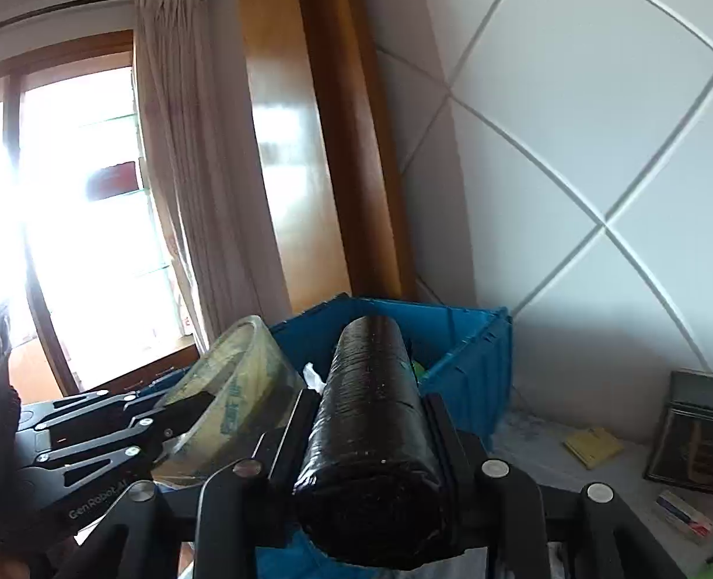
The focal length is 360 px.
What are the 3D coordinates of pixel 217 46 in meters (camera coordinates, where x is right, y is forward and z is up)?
(-0.672, 1.342, 1.175)

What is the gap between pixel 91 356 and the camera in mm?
1330

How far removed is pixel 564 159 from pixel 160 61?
4.974 feet

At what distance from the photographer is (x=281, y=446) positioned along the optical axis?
0.085m

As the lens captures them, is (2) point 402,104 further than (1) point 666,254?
Yes

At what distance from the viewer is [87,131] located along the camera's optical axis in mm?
1157

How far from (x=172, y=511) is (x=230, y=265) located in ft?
5.237

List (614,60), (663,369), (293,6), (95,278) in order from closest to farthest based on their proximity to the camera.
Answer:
(614,60) < (663,369) < (293,6) < (95,278)

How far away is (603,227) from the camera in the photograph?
53.2 cm

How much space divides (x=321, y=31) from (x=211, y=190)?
36.82 inches

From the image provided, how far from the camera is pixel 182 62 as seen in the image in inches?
47.49

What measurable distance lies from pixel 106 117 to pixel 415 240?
60.10 inches

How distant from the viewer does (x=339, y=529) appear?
0.220ft

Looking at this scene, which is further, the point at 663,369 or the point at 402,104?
the point at 402,104

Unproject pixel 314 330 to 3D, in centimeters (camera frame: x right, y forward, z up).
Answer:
(-9.2, 77.1, -8.9)

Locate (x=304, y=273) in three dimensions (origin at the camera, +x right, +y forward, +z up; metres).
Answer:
(-0.143, 0.990, 0.046)

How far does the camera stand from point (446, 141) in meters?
0.725

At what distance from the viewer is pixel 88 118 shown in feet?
3.847

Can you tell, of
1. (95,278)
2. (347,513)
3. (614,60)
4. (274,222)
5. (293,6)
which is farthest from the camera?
(95,278)

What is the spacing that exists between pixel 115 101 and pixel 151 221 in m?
0.653

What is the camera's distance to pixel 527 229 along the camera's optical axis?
25.65 inches

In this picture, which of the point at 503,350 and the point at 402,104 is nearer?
the point at 503,350

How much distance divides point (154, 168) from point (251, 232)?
523mm
